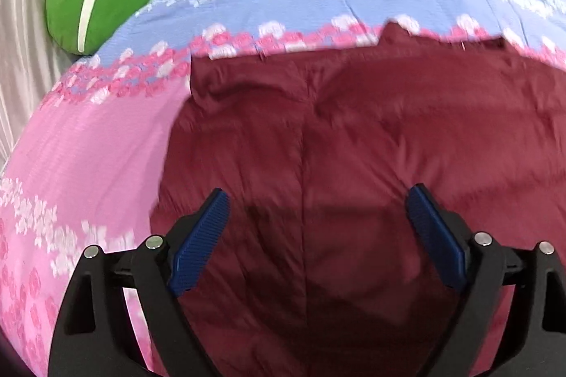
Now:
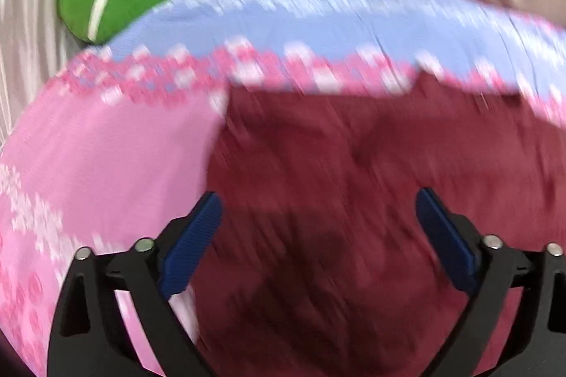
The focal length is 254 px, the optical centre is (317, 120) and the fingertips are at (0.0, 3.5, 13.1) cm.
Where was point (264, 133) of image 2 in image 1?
[226, 97]
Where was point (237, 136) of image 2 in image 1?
[200, 103]
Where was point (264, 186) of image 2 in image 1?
[222, 145]
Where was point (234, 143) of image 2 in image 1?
[197, 110]
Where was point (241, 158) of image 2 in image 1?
[204, 123]
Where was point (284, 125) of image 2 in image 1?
[243, 86]
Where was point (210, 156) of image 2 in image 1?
[175, 124]
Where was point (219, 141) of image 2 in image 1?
[185, 111]
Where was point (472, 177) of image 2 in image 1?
[449, 115]
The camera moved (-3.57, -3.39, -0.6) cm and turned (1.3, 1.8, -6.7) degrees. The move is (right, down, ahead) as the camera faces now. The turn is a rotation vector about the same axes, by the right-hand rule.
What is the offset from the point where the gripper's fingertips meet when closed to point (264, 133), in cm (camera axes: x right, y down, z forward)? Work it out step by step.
In image 1: (226, 97)
Lens distortion: too large to triangulate
Estimated depth ~ 19.9 cm
Right of the camera = (x - centre x) * depth / focal length = (264 - 317) * 19.9 / 254 = -4.2 cm
Down from the camera = (y - centre y) * depth / focal length = (133 - 120) * 19.9 / 254 = 1.0 cm
From the fingertips = (right, down, depth) - fingertips = (-4.2, 1.0, 19.9) - (0.0, 3.5, 13.1) = (-4.2, -2.5, 6.8) cm
Between the fingers? no
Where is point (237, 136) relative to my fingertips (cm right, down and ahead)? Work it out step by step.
In image 1: (200, 103)
Lens distortion: too large to triangulate
Estimated depth ~ 19.5 cm
Right of the camera ~ -6.4 cm
Down from the camera ~ 1.3 cm
From the fingertips = (right, down, depth) - fingertips = (-6.4, 1.3, 19.5) - (0.0, 3.5, 13.1) = (-6.4, -2.2, 6.4) cm
Between the fingers? no
